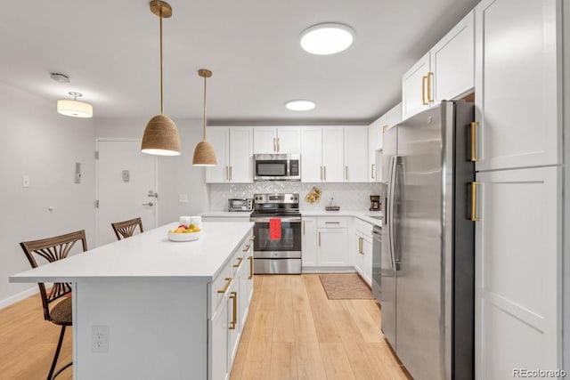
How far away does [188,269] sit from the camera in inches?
54.3

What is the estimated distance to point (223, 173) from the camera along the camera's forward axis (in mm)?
4504

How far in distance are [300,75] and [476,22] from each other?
5.16ft

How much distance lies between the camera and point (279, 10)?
1767 mm

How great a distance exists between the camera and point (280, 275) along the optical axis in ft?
13.6

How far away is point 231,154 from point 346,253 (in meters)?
2.33

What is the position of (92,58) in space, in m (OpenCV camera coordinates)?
(-1.64, -1.12, 2.43)

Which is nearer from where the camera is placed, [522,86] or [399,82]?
[522,86]

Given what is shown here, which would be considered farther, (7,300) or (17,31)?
(7,300)

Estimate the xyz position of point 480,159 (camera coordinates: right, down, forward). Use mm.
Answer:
(977, -151, 1424)

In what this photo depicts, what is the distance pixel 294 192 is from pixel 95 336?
3.70m

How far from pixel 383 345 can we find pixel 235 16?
266cm

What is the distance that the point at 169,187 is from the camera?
15.1 ft

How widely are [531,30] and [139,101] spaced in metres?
3.90

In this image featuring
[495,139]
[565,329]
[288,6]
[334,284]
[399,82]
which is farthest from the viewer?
[334,284]

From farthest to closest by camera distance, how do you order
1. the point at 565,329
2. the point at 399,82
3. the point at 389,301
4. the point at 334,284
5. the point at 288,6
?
1. the point at 334,284
2. the point at 399,82
3. the point at 389,301
4. the point at 288,6
5. the point at 565,329

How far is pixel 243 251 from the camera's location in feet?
8.00

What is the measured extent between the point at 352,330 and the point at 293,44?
2.46 m

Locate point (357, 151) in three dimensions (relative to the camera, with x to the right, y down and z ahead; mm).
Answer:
(1144, -603, 4488)

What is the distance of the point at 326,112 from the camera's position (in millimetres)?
4230

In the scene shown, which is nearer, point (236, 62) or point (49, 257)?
point (49, 257)

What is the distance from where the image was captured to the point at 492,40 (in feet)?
4.49

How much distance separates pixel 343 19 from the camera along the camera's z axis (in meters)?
1.86
